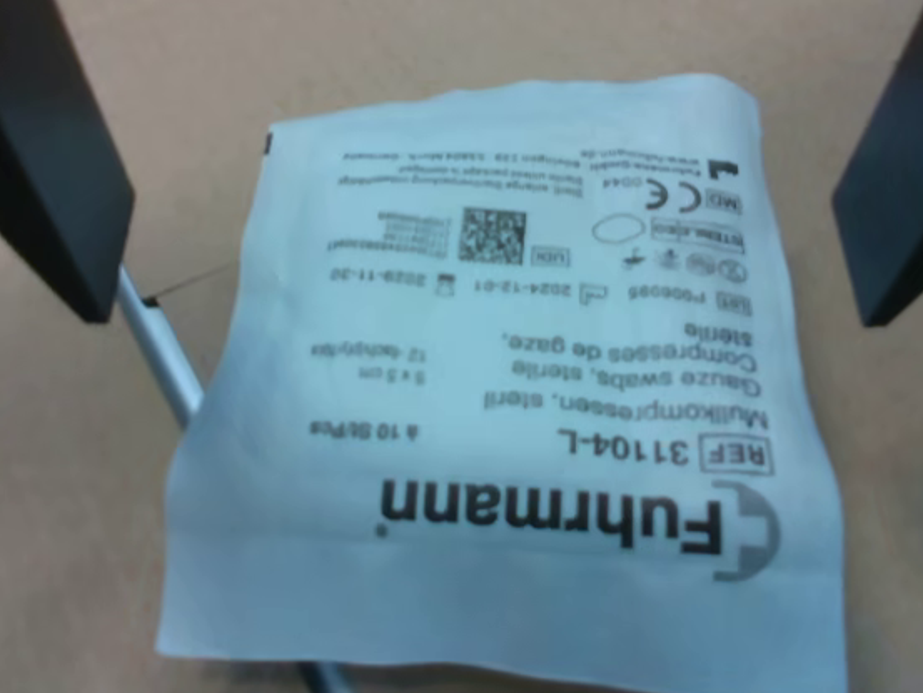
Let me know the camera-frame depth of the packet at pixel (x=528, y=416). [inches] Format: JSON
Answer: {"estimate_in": 4.5}
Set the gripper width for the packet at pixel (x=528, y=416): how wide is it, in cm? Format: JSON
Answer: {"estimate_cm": 6.8}
